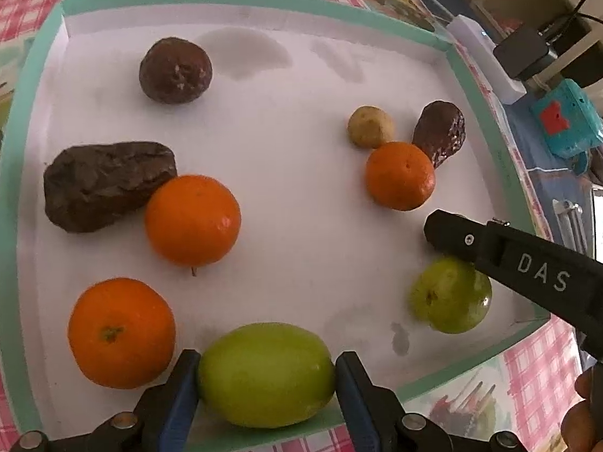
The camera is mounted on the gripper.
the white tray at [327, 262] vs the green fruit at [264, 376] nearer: The green fruit
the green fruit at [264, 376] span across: 46 mm
